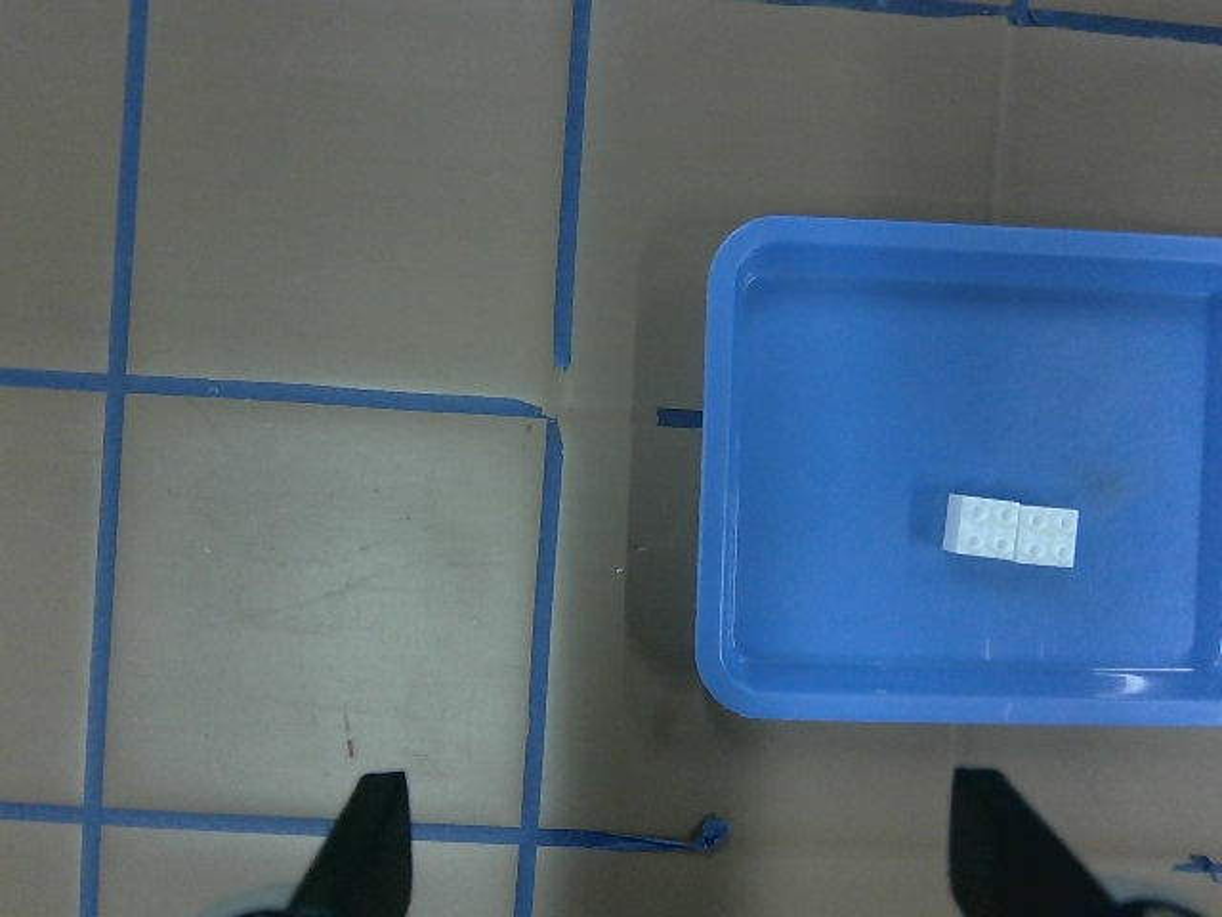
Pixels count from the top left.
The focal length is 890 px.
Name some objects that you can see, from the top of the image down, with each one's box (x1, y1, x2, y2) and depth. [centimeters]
1. blue plastic tray: [697, 218, 1222, 724], 50.5 cm
2. white toy brick: [943, 493, 1020, 560], 48.8 cm
3. white toy brick: [1014, 506, 1079, 567], 49.0 cm

